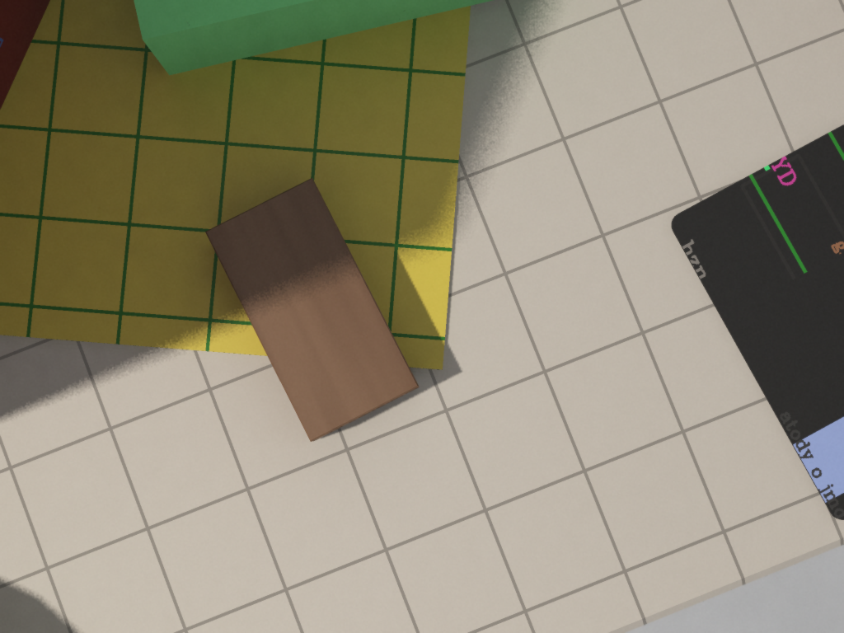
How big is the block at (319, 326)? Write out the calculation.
Physical size: about 5.6 cm
Opposite edges: (258, 205), (364, 413)
Apparent size = sqrt((364 - 258)^2 + (413 - 205)^2) = 233 px
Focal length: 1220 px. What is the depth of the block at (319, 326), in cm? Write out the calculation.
Distance from the camera = focal length * physical size / apparent size = 1220 * 5.6 / 233 = 29.3 cm
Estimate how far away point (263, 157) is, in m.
0.30
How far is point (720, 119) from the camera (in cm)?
30.7
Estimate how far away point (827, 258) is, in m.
0.30
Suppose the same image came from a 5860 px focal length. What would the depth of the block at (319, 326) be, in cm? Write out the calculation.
Distance from the camera = focal length * physical size / apparent size = 5860 * 5.6 / 233 = 140.8 cm
